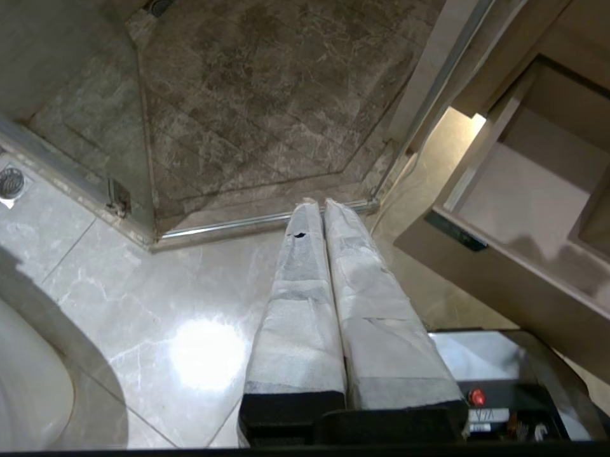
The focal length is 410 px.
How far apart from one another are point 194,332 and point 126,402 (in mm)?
213

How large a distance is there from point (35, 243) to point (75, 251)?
104 millimetres

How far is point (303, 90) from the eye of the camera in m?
1.104

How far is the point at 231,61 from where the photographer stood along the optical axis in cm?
112.0

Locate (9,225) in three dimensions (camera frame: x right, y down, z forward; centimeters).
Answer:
(-73.8, -0.9, 99.2)

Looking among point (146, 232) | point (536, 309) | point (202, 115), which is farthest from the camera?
point (202, 115)

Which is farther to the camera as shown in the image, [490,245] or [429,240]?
[429,240]

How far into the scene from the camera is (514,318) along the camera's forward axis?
768mm

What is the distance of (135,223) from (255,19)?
69.6 cm

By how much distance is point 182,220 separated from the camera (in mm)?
993

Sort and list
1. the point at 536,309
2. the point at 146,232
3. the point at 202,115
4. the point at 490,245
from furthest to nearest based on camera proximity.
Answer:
1. the point at 202,115
2. the point at 146,232
3. the point at 536,309
4. the point at 490,245

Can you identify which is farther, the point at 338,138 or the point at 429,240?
the point at 338,138

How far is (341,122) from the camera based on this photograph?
108.5 cm

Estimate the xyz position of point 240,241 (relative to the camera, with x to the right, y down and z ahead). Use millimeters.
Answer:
(-160, 31, 1006)

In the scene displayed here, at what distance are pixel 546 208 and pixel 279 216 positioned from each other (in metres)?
0.551

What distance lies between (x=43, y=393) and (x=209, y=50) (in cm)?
92.3

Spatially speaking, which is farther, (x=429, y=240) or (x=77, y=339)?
(x=77, y=339)

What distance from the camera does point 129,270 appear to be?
3.195ft

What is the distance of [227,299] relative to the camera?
96.7 centimetres

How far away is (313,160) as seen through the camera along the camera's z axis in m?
1.056

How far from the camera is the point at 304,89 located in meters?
1.104

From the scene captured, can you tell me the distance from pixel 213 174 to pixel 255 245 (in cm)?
21.2

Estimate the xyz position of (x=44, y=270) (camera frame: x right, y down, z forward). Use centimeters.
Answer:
(-63.0, 10.2, 96.5)
